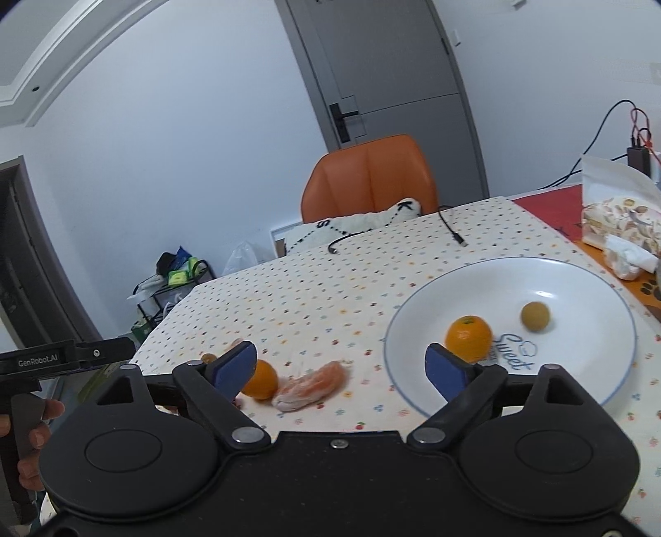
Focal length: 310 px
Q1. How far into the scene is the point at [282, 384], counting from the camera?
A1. 29.2 centimeters.

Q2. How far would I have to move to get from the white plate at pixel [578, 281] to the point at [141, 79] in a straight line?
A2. 236.8 centimeters.

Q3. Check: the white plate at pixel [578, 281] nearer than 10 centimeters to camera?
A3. No.

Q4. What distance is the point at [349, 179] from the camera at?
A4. 102.7 centimeters.

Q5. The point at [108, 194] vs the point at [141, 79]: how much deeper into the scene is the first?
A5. 33.5 centimeters.

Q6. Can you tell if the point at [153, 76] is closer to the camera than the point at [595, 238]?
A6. No.

